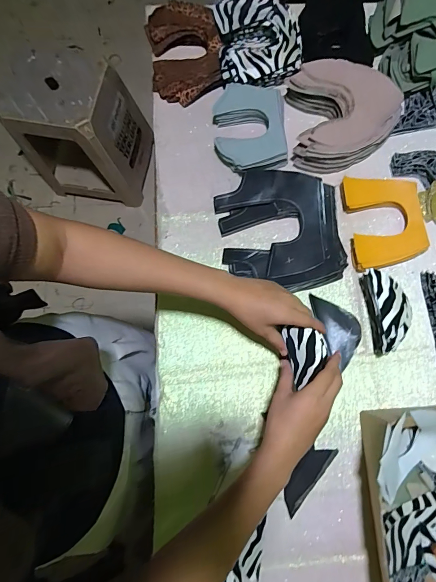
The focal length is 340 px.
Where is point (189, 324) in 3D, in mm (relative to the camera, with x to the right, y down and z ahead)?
(-38, 51, 539)

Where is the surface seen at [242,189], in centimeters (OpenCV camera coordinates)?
(4.7, -16.7, 55.4)

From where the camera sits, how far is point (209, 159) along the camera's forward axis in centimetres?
60.4

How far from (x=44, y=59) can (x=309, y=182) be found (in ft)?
3.256

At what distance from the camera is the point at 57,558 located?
435mm

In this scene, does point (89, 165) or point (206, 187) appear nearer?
point (206, 187)

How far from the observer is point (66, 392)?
13.77 inches

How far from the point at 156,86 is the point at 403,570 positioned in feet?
2.669

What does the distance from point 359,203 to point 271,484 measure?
42.6 cm

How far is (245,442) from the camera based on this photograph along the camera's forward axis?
48.7 centimetres

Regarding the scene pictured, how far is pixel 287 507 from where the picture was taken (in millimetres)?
462

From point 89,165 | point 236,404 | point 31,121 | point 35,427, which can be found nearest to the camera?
point 35,427

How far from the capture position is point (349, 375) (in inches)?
19.54

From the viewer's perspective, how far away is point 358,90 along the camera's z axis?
0.540 meters

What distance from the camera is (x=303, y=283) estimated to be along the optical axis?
1.659 ft

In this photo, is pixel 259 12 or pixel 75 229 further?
pixel 259 12

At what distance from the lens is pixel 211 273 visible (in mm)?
420

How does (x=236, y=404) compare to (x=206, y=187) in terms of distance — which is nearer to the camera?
(x=236, y=404)

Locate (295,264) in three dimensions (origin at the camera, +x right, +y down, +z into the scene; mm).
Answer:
(125, -42, 512)

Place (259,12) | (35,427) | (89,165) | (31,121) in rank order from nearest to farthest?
(35,427), (259,12), (31,121), (89,165)

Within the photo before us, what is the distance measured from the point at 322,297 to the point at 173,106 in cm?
43.4

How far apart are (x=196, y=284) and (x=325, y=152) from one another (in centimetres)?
32.3

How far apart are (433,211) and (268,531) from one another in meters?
0.557
